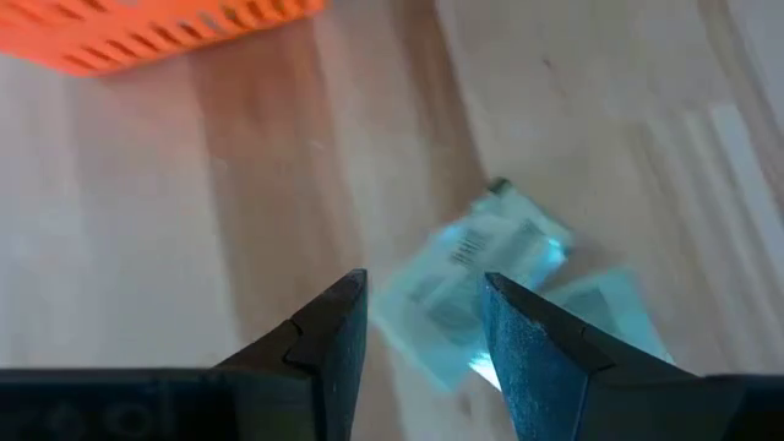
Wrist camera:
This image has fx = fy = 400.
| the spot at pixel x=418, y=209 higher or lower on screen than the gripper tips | Higher. |
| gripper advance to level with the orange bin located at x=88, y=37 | 2.6 centimeters. |
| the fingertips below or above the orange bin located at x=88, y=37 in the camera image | Below. |
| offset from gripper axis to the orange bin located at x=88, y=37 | 9.7 centimeters left / 6.7 centimeters up. |
